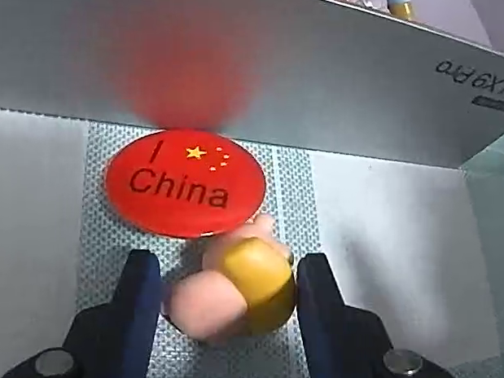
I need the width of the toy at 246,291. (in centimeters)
My estimate is 3.1 cm.

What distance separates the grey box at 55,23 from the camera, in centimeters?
About 10.6 cm.

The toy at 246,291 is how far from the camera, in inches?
Roughly 4.3 in from the viewpoint.

